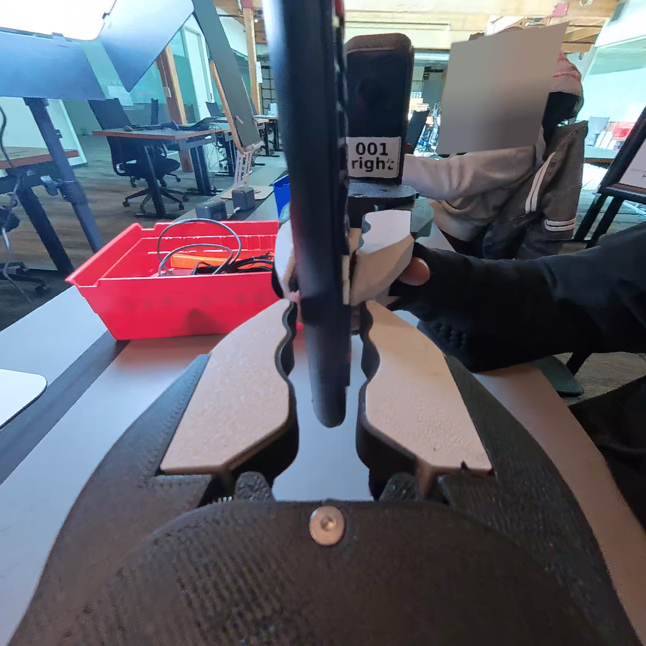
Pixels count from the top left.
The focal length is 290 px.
distance from camera to the point at (x=42, y=326) in cm?
Answer:
44.7
From where the camera stands, is the point at (x=610, y=387) or the grey worktop located at (x=88, y=425) closer?
Answer:
grey worktop located at (x=88, y=425)
Which is farther from the spot the photo was taken from, the point at (x=630, y=379) or the point at (x=332, y=356)?
Answer:
point at (x=630, y=379)
